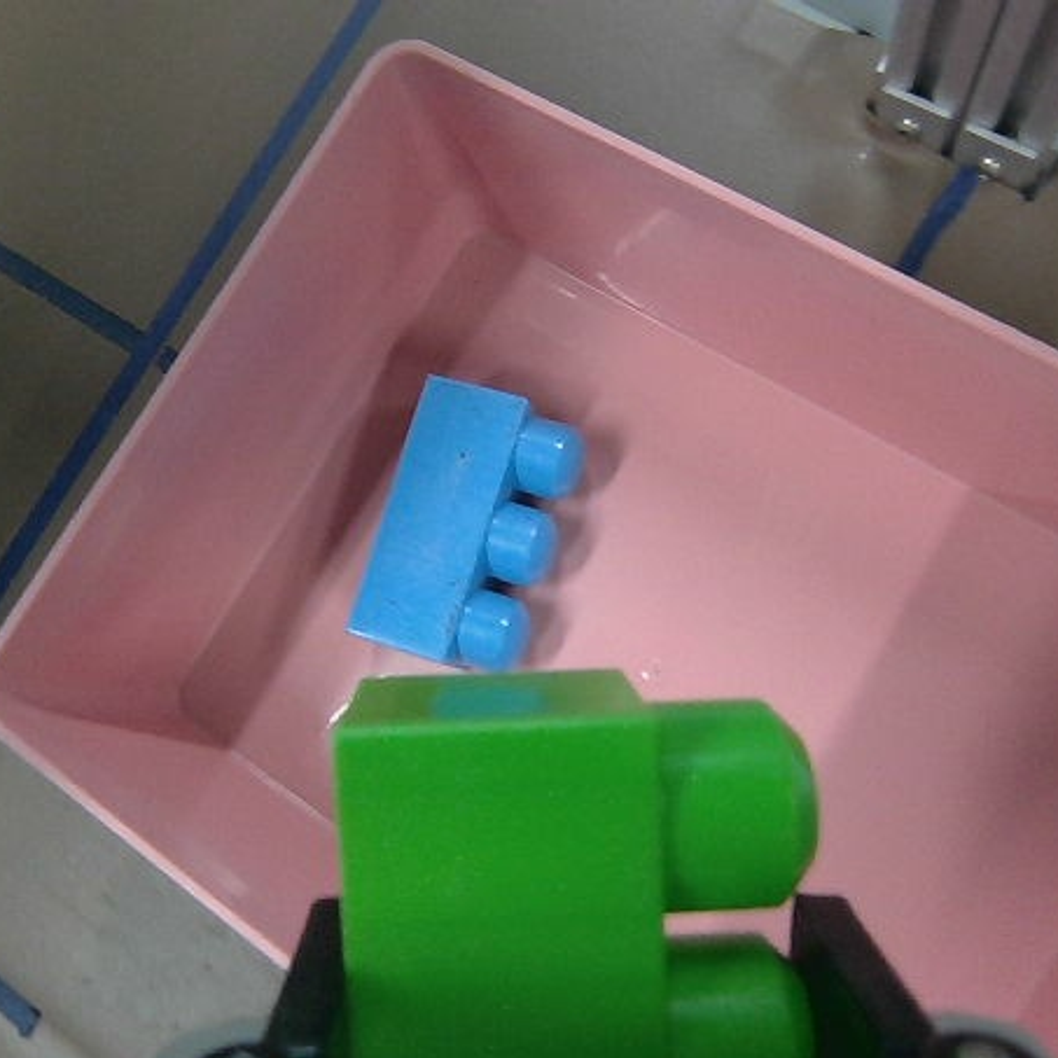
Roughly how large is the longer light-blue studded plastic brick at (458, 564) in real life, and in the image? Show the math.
Physical size: about 9.3 cm
Edge pixels: (430, 656), (512, 395)
Apparent size = sqrt((512 - 430)^2 + (656 - 395)^2) = 274 px
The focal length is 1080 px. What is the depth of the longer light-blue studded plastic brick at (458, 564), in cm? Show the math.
Distance from the camera = focal length * physical size / apparent size = 1080 * 9.3 / 274 = 36.7 cm
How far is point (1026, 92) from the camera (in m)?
0.34
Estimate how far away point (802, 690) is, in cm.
36.9
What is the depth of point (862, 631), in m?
0.37
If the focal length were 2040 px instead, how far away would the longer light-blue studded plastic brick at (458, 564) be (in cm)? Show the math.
Distance from the camera = focal length * physical size / apparent size = 2040 * 9.3 / 274 = 69.2 cm
